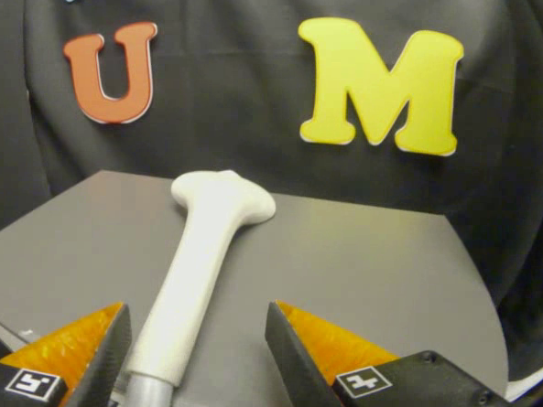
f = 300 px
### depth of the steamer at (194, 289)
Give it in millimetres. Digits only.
171

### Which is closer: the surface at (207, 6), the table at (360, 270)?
table at (360, 270)

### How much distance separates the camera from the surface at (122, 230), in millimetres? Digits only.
276

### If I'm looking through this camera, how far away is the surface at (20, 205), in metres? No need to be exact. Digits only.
0.63

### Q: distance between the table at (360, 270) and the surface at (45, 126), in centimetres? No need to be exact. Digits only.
87

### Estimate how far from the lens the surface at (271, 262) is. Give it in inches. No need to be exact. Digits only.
10

